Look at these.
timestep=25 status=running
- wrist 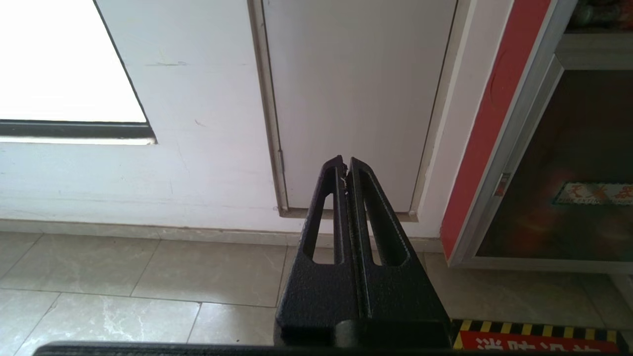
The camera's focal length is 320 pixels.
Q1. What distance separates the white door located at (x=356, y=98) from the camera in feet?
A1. 3

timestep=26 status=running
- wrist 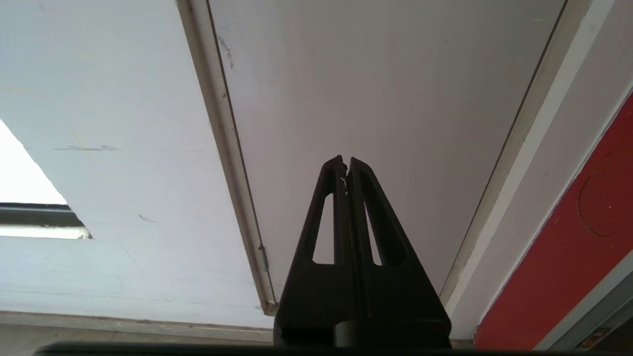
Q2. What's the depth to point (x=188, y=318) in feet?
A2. 4

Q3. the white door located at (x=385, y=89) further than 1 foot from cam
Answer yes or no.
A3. Yes

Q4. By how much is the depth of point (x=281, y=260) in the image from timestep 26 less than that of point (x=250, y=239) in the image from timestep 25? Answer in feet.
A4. 2

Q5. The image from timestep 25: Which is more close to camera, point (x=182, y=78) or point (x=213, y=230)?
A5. point (x=182, y=78)

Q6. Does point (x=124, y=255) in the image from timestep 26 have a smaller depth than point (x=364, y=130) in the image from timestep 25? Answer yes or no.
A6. Yes

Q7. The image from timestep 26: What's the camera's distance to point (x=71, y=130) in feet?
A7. 2

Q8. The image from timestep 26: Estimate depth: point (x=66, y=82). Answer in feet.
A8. 2

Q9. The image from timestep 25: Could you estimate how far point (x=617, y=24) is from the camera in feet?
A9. 2

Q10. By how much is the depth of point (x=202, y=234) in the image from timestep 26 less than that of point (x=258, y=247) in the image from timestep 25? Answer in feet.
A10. 2

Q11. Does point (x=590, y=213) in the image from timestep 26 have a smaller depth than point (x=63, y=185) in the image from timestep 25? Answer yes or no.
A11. Yes

